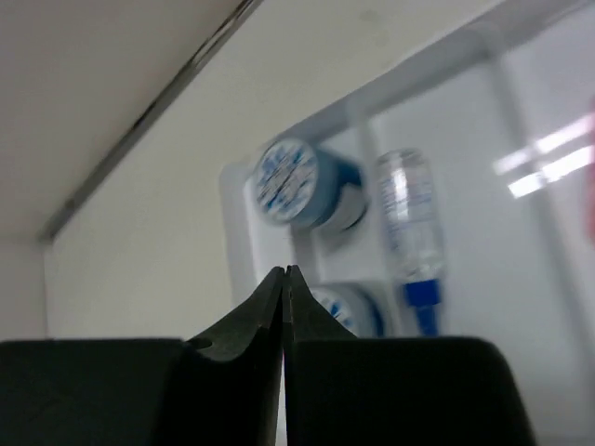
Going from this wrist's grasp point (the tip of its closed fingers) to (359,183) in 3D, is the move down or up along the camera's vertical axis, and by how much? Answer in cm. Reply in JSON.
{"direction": "up", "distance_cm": 5.1}

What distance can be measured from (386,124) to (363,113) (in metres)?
0.02

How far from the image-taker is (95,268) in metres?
0.63

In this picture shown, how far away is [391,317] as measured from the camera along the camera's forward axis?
0.814ft

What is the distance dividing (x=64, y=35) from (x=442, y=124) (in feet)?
1.43

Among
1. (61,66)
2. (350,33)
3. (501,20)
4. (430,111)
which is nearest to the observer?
(501,20)

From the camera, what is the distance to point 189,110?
0.48 meters

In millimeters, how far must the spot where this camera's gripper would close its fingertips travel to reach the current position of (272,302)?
46

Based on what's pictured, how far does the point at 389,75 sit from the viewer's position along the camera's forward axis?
0.851 ft

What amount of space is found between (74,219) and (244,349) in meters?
0.78

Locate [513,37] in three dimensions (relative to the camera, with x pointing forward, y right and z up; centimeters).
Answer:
(22.7, 13.4, 11.7)

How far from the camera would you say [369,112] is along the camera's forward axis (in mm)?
294

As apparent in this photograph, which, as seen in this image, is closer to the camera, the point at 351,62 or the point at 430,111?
the point at 430,111

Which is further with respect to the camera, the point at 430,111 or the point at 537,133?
the point at 430,111

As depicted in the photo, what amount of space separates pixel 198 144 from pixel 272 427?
0.42 metres

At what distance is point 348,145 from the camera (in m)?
0.31

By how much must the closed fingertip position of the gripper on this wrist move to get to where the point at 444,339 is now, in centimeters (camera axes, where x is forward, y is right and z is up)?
(-11.5, 1.9, 0.9)

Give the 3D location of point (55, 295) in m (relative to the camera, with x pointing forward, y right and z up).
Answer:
(0.751, -0.504, -0.143)

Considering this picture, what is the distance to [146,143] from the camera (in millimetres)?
552

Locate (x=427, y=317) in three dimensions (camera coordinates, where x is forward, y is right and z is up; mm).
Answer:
(239, 84, -60)

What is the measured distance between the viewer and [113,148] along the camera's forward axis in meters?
0.62

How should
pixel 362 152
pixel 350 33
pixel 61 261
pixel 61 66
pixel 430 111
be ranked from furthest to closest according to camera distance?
pixel 61 261 > pixel 61 66 > pixel 350 33 > pixel 362 152 > pixel 430 111

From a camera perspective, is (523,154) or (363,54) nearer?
(523,154)

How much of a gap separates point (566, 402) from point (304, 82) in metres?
0.32

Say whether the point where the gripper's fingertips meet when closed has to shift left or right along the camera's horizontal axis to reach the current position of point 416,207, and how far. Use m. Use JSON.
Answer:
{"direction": "right", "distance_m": 0.085}

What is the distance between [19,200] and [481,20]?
794mm

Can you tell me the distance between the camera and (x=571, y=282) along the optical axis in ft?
0.68
